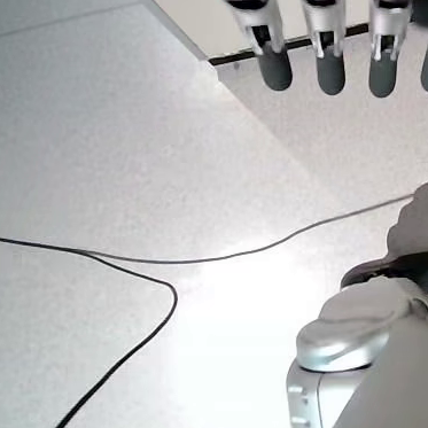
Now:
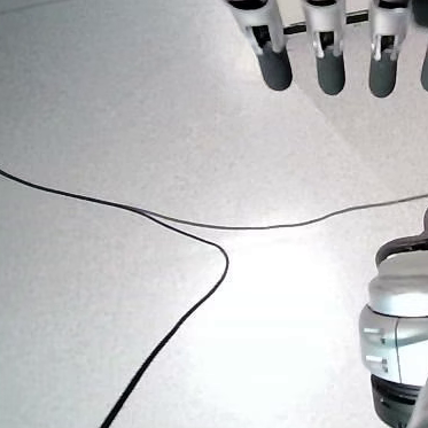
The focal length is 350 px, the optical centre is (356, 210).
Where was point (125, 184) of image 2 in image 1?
[73, 226]
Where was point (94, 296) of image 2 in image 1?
[44, 349]
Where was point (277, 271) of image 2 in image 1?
[238, 307]
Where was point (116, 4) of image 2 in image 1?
[57, 38]
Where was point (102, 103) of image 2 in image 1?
[45, 143]
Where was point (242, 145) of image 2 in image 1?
[196, 177]
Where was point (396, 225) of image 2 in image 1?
[359, 249]
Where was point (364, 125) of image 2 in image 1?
[321, 149]
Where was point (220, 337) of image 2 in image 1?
[182, 383]
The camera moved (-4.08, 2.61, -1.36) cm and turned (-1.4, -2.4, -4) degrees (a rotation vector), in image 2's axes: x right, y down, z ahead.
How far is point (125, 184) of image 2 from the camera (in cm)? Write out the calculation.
Match in image 1: (73, 226)
Lens distortion: too large to triangulate
Depth: about 63.1 cm
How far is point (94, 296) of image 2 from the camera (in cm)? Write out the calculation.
Match in image 1: (44, 349)
Lens distortion: too large to triangulate
Depth: about 60.4 cm
